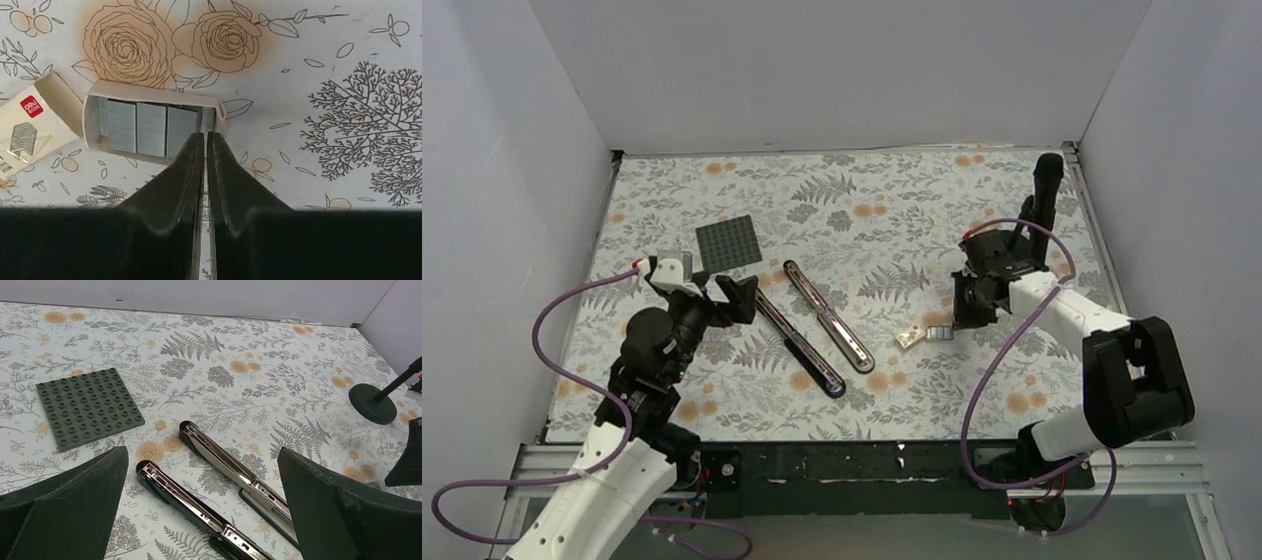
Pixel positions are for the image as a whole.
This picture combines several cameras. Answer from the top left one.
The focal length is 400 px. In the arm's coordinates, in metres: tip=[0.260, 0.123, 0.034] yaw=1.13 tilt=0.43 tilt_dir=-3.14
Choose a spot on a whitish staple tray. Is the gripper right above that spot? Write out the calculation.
Whitish staple tray: at (151, 123)
Where the gripper would land: (213, 120)
Offset right in the image: about -0.026 m
Offset up in the image: about -0.003 m
Image right, in the arm's axes = (cos(yaw), sin(yaw)) = (cos(1.13), sin(1.13)) = (0.427, 0.904)
Image up, in the arm's axes = (-sin(yaw), cos(yaw)) = (-0.904, 0.427)
Move = offset right * image right + offset up * image up = -0.026 * (0.427, 0.904) + (-0.003) * (-0.904, 0.427) = (-0.008, -0.025) m
Target = tip + move = (0.260, 0.123) + (-0.008, -0.025) = (0.252, 0.098) m
Distance to move = sqrt((-0.008)^2 + (-0.025)^2) = 0.026 m
Lined up (within 0.02 m)? 0.026 >= 0.02, so no
